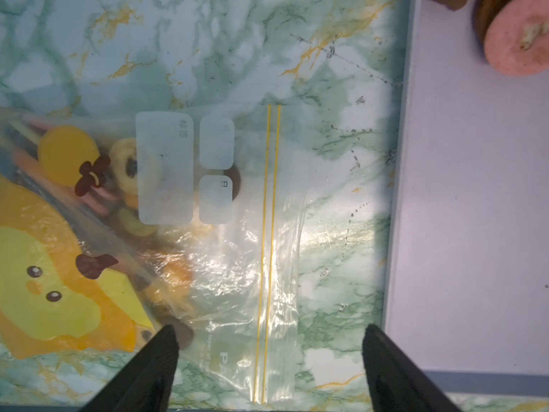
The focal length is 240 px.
[request] From the tips of the fingers, how far forward along the approach axis is the double yellow zip strip (inches)? Round it. Number only.
[reply] 2
[request] What vertical offset, in the gripper frame, lies between the double yellow zip strip and the gripper's approach axis (inches)? Round it.
[reply] 6 down
[request] The gripper tips — how far from the ziploc bag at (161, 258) (inches)? Round it. Number only.
[reply] 4
